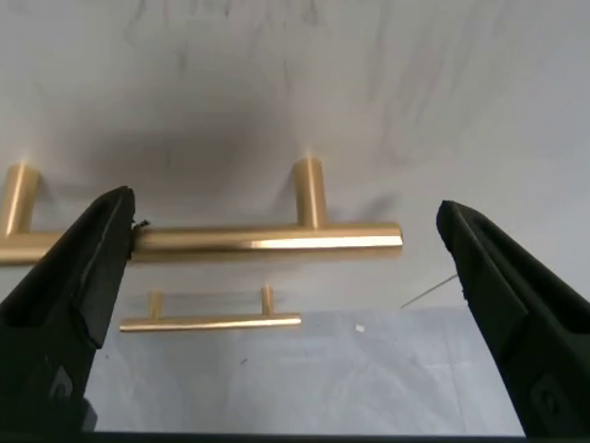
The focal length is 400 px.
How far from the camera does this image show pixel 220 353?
494mm

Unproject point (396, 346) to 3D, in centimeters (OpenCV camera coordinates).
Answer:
(12.5, 15.5, 51.5)

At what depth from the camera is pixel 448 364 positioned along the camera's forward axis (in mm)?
511

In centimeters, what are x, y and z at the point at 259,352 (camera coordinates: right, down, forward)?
(-4.4, 16.2, 49.9)

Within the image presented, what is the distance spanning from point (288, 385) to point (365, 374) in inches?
3.75

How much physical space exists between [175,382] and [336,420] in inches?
7.77

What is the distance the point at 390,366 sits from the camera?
50.6cm

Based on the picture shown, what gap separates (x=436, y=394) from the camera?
498 millimetres

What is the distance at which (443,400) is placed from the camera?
1.628ft

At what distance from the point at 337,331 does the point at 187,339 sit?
7.43 inches

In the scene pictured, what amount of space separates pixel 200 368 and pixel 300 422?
0.441 ft

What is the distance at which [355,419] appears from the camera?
482 millimetres

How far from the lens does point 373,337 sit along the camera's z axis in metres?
0.52

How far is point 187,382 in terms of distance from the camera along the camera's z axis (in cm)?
48.0

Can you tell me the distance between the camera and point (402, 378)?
1.645ft

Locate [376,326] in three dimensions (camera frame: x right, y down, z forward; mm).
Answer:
(102, 133, 521)

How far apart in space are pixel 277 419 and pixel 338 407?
0.243ft

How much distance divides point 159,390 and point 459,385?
0.36m
